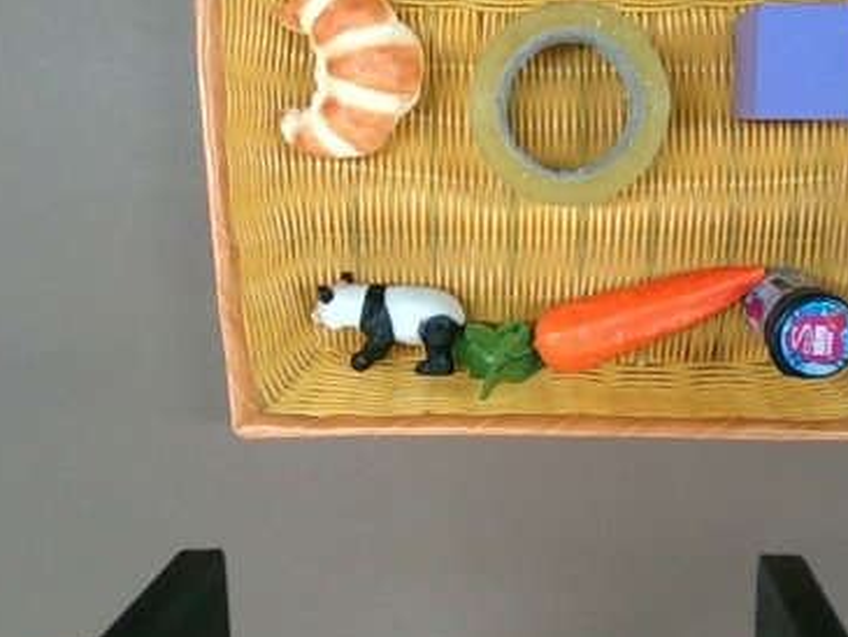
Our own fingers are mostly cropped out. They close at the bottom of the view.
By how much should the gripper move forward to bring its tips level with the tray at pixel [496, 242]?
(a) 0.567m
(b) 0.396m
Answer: b
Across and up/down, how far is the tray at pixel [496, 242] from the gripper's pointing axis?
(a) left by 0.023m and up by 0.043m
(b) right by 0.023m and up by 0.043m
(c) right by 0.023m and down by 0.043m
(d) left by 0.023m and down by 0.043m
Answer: a
